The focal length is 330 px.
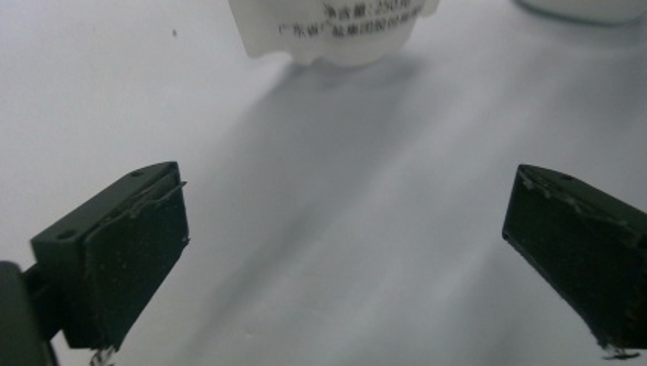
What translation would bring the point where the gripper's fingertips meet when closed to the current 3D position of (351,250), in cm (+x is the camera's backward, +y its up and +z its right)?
(-2.7, -2.6, 0.2)

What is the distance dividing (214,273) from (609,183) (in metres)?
0.178

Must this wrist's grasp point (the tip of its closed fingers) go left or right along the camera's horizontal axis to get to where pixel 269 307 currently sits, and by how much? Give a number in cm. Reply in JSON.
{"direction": "left", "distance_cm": 3.1}

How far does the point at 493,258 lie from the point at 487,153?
0.164ft

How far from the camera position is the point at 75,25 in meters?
0.195

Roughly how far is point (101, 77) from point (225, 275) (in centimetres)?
13.2

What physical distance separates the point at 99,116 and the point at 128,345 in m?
0.113

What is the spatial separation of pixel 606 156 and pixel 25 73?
301 mm

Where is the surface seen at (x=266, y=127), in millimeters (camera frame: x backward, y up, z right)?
(-164, 28, -28)

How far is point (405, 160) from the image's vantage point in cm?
15.5

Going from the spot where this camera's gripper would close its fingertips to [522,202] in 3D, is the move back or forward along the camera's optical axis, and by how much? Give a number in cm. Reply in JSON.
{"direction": "back", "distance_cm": 3.4}

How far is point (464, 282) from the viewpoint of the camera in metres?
0.132

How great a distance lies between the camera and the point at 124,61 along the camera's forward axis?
183 mm

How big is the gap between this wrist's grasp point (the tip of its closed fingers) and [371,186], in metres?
0.040

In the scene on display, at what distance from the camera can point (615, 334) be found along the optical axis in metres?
0.060

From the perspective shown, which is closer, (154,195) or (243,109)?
(154,195)

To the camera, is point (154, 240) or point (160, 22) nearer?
point (154, 240)

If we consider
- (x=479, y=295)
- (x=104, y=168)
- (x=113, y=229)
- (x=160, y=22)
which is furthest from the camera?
(x=160, y=22)

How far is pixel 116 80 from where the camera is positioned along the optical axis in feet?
0.583

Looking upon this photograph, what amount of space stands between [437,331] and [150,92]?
178 mm

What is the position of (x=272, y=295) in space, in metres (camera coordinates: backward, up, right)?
(-0.133, -0.045, -0.021)

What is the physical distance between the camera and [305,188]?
5.92 inches

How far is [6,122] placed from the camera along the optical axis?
0.169 metres

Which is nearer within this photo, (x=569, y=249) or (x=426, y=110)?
(x=569, y=249)

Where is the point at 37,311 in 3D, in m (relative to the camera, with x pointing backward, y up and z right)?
(-0.051, -0.020, -0.045)

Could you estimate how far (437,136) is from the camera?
0.524 ft

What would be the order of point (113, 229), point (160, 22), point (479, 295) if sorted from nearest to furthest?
1. point (113, 229)
2. point (479, 295)
3. point (160, 22)
